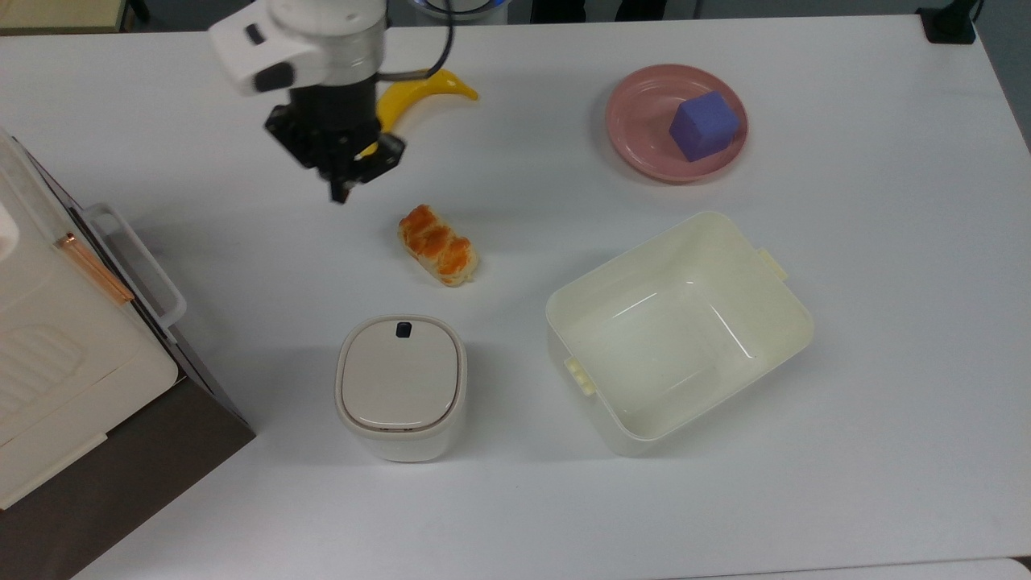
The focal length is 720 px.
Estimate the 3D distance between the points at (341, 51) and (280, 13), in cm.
4.8
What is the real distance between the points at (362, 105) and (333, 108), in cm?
2.5
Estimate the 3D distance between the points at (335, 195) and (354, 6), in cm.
24.3
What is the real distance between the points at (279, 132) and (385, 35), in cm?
16.0
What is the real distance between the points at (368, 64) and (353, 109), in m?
0.049
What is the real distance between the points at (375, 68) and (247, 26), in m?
0.096
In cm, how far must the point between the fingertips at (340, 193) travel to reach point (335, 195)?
1.4
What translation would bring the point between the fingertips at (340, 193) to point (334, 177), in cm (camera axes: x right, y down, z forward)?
0.3, -1.1, -3.5
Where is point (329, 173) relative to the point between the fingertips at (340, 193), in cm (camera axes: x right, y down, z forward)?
0.0, -1.4, -4.2
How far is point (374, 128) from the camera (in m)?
0.629
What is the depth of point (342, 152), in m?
0.650
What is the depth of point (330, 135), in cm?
64.3
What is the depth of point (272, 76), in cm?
52.3
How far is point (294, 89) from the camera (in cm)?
57.9
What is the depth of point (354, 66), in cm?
54.4
